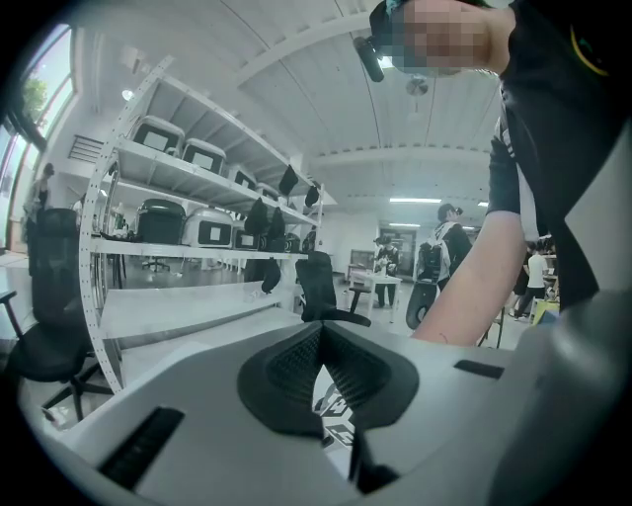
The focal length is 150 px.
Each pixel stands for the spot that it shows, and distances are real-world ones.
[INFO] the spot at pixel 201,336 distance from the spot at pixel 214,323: 0.25 m.
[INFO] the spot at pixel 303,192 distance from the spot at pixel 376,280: 1.69 m.
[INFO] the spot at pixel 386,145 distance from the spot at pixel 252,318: 3.31 m.
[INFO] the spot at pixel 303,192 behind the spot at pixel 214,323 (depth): 0.52 m.
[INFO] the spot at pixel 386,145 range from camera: 2.06 m.
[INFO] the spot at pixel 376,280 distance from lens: 2.22 m.
